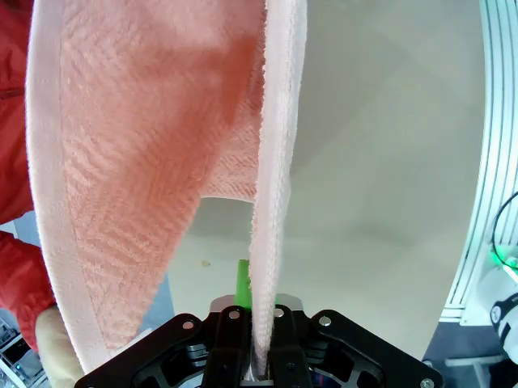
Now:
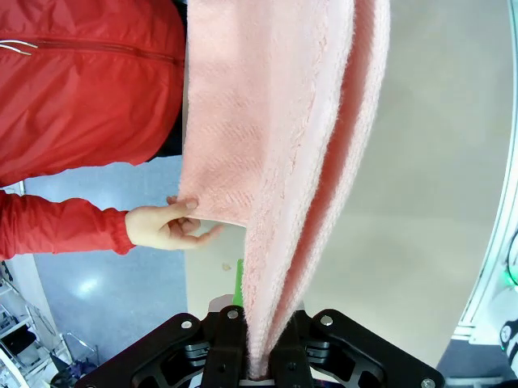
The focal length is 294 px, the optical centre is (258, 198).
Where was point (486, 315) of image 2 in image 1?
[475, 296]
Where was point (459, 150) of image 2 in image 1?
[431, 131]
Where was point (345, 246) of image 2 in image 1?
[320, 236]
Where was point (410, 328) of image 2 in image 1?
[395, 314]
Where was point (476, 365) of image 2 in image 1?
[474, 345]
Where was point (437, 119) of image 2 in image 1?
[406, 101]
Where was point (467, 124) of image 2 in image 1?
[438, 104]
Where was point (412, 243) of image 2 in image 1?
[389, 228]
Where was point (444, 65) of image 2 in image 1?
[410, 46]
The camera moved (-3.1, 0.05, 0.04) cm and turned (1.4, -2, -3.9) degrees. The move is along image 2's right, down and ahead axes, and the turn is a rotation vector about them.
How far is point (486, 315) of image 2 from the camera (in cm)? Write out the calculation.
Same point in image 1: (475, 296)
Lens distortion: too large to triangulate
Depth by eye ≈ 55.0 cm
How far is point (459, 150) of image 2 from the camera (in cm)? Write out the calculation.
Same point in image 1: (431, 131)
Lens distortion: too large to triangulate
Depth by eye ≈ 39.5 cm
